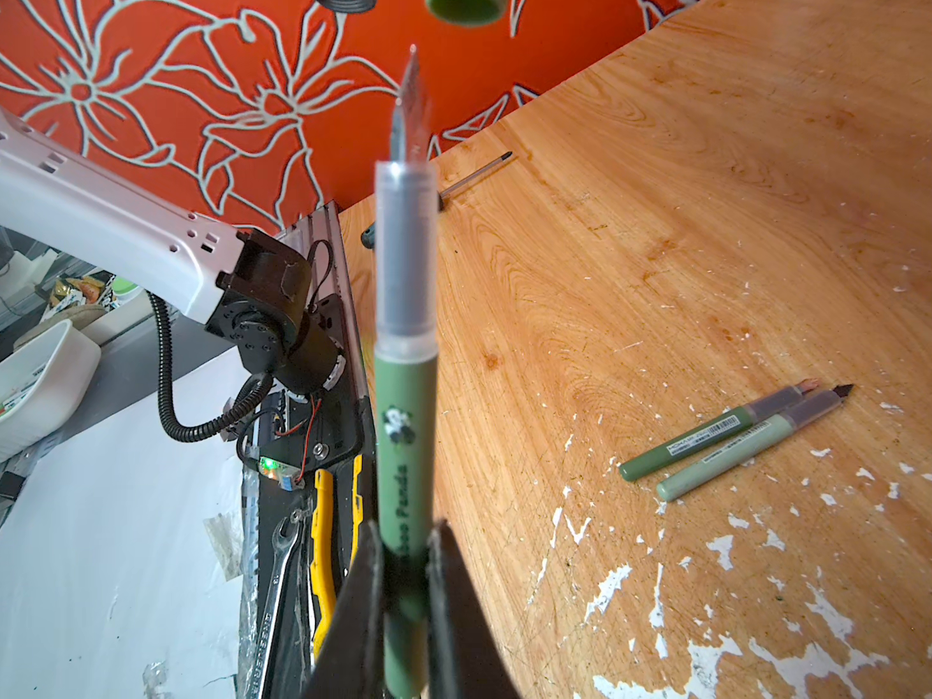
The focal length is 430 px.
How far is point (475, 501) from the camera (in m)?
0.304
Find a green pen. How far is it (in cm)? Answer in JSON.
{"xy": [737, 418], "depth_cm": 25.7}
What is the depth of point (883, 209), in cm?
30.4
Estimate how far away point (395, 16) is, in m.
0.553
